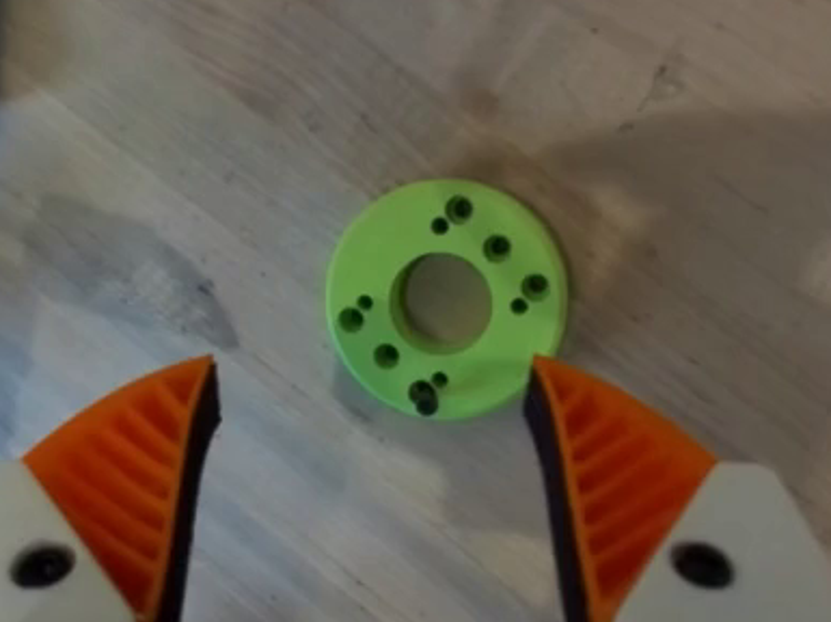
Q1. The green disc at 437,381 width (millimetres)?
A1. Approx. 87 millimeters.

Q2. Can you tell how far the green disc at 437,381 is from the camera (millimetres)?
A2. Approx. 300 millimeters.

